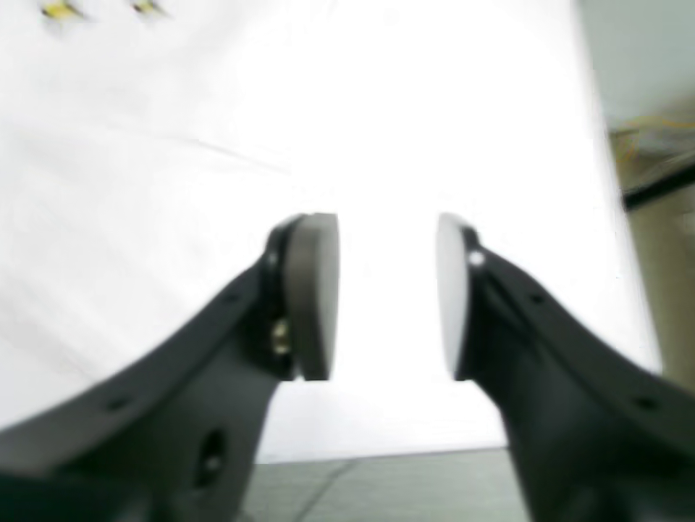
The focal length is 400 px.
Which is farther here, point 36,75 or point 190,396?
point 36,75

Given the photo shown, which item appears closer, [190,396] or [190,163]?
[190,396]

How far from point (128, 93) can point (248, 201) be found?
0.296 feet

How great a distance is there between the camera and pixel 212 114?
9.43 inches

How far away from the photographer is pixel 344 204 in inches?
9.55

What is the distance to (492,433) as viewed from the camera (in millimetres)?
225

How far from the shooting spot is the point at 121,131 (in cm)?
23.0

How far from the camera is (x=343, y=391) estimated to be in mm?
219

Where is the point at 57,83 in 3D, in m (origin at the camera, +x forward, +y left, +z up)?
(0.231, 0.157, 0.097)

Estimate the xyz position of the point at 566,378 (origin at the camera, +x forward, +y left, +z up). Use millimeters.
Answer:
(58, -34, -18)

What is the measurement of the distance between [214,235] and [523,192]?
0.660 ft

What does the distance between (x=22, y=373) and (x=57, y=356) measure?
0.051 ft

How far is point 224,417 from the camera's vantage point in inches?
2.88

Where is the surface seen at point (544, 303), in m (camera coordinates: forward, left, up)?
(0.075, -0.039, -0.008)

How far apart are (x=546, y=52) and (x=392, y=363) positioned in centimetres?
26.3

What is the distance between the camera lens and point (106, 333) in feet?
0.68

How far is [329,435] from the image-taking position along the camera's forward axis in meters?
0.21

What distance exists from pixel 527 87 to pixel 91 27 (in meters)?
0.28

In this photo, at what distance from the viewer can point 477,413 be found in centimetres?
22.7

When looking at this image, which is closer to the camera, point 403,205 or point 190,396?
point 190,396

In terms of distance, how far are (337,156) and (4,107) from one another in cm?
17.6
